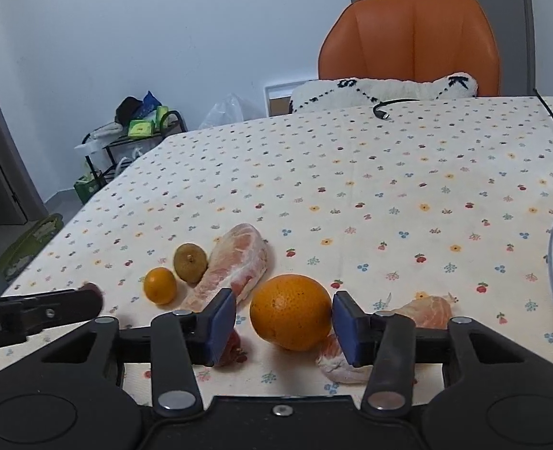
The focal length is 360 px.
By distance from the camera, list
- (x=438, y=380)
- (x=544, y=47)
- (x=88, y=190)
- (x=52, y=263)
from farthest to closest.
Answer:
(x=88, y=190)
(x=544, y=47)
(x=52, y=263)
(x=438, y=380)

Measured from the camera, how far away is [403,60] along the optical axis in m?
0.813

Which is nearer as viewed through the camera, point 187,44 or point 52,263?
point 52,263

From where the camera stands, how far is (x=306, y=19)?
58.06 inches

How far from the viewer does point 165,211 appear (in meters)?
0.353

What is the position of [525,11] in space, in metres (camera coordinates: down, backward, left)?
(-0.987, -1.141, -1.167)

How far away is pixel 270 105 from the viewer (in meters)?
1.689

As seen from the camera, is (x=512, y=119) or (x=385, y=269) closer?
(x=385, y=269)

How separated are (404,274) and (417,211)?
6.8 cm

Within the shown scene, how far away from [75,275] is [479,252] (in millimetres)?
329

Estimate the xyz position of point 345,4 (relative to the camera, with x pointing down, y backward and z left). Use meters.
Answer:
(-1.003, -1.392, -0.313)

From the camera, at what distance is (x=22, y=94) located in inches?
78.92

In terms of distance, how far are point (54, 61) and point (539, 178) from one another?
98.83 inches

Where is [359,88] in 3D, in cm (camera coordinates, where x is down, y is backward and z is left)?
(-32.4, -79.7, -19.9)

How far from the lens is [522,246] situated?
0.199 meters

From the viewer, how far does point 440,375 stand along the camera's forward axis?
138mm

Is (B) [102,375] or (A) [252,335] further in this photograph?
(A) [252,335]

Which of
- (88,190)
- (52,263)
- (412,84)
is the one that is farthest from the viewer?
(88,190)

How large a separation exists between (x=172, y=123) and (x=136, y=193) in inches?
61.17

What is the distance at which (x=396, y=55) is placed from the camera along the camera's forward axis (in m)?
0.816

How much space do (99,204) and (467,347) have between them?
43.5 cm

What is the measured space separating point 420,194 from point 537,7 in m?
1.636

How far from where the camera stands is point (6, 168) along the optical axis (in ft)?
7.187
